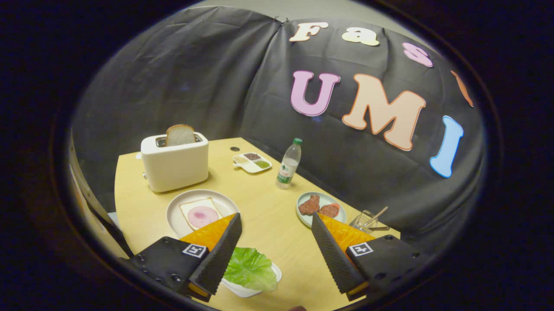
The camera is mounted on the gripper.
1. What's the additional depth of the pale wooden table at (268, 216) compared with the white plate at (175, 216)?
148 millimeters.
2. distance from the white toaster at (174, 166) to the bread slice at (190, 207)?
140 millimeters
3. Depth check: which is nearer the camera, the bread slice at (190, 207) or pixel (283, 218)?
That's the bread slice at (190, 207).
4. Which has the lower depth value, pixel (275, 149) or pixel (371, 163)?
Pixel (371, 163) is closer to the camera.
